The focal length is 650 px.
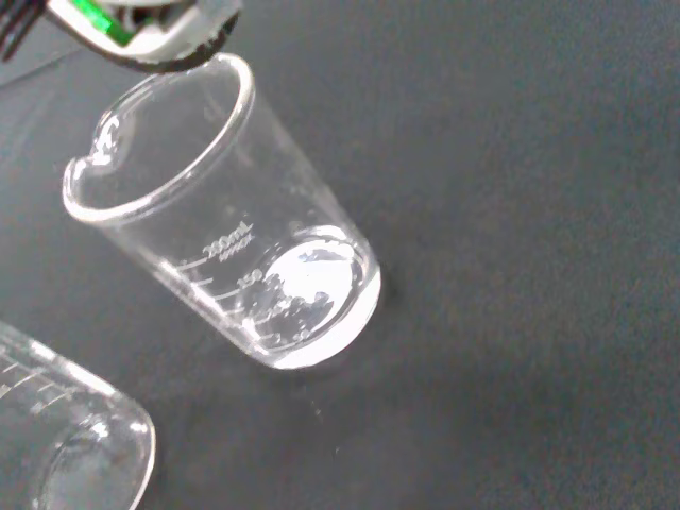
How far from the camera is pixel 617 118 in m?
0.240

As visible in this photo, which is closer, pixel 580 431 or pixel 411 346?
pixel 580 431

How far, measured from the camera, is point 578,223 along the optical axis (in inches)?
8.68

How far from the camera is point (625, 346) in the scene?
0.618 feet

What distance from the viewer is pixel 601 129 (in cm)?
24.1

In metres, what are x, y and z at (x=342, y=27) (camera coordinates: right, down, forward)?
(0.000, -0.130, 0.371)

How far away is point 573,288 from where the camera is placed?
0.207m

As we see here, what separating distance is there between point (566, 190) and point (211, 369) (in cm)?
15.0

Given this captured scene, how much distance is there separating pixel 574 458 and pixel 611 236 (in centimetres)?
7.5

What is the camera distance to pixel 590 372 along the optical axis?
18.8cm

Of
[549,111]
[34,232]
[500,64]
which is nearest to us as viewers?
[549,111]

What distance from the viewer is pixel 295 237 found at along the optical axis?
0.199 meters

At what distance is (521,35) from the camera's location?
0.295 meters

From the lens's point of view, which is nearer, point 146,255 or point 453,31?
point 146,255

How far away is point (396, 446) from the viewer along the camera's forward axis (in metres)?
0.201

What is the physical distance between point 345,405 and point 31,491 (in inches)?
4.89

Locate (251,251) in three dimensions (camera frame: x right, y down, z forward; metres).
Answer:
(-0.027, -0.001, 0.192)

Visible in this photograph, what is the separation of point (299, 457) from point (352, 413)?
23 mm

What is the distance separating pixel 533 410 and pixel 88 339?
210mm

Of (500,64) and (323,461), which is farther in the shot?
(500,64)

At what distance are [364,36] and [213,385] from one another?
0.680ft

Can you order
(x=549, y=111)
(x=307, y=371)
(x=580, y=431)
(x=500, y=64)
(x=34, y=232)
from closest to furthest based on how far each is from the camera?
(x=580, y=431), (x=307, y=371), (x=549, y=111), (x=500, y=64), (x=34, y=232)

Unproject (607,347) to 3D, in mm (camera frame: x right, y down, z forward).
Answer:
(77, 27, 190)
